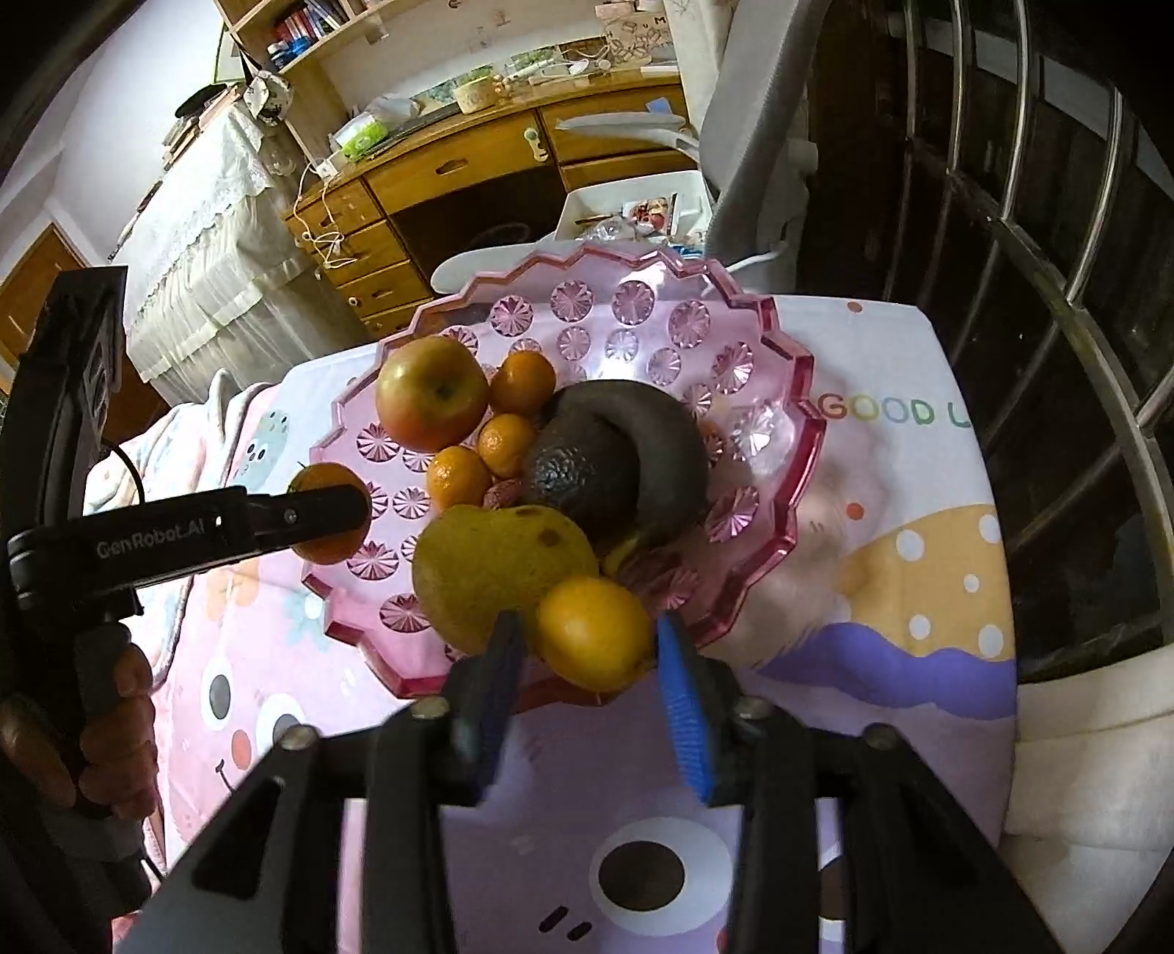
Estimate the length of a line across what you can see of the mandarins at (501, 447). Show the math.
Actual size ≈ 3.5 cm
Opposite edges: (491, 474), (515, 415)
Size in pixels = √((515 − 491)² + (474 − 415)²) = 64 px
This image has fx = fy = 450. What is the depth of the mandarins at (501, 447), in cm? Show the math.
Distance from the camera = focal length × actual size / size in pixels = 450 × 3.5 / 64 = 24.6 cm
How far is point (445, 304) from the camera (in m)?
0.272
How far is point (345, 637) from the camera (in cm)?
17.1
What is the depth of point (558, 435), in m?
0.215
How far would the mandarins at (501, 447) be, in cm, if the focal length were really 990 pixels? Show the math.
Distance from the camera = focal length × actual size / size in pixels = 990 × 3.5 / 64 = 54.1 cm
